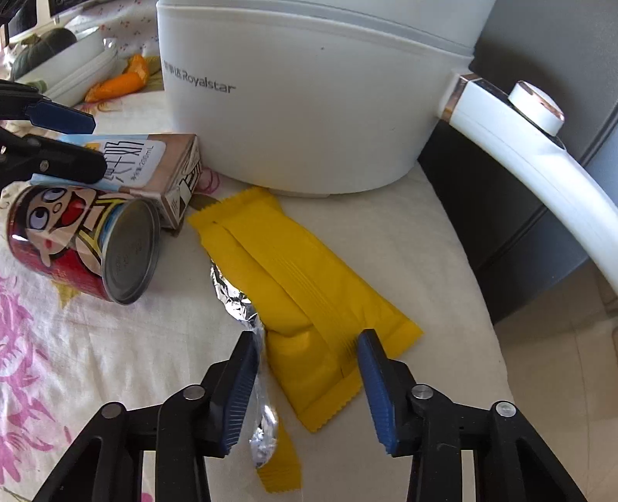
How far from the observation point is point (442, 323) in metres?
0.152

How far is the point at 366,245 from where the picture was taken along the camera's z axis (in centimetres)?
17.3

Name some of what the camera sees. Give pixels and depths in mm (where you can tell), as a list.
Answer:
- yellow wrapper (294, 277): 133 mm
- can (58, 239)
- silver foil strip (236, 297): 128 mm

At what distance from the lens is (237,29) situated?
8.5 centimetres

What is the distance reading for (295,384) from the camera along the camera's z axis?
116mm

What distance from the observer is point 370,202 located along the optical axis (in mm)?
193

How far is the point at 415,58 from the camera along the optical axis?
0.318 ft

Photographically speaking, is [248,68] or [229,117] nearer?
[248,68]

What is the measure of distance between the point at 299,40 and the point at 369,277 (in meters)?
0.131

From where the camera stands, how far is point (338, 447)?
4.22 inches

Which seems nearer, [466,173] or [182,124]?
[182,124]

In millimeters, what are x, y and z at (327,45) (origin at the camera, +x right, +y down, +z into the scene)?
(8, -89, 89)

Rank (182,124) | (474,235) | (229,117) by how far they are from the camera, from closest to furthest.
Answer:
(229,117), (182,124), (474,235)

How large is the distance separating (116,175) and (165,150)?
0.033m

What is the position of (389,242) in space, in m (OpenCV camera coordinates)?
(0.054, -0.011, 0.177)

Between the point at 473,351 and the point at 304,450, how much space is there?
0.382 feet

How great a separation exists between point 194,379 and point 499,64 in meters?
0.423

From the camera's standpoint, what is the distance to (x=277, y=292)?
0.128 metres
